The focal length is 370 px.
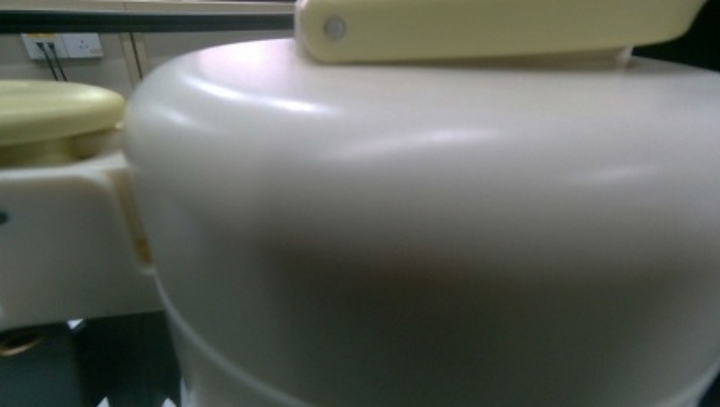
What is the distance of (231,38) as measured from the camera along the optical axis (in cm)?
134.1

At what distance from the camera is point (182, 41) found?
1.251 m

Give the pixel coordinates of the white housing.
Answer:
(425, 221)

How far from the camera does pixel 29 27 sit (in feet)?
3.004

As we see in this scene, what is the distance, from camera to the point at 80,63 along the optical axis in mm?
1109

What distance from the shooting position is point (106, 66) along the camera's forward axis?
3.782ft

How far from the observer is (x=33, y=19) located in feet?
3.063

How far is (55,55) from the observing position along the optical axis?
3.471 ft

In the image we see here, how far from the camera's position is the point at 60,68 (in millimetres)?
1083
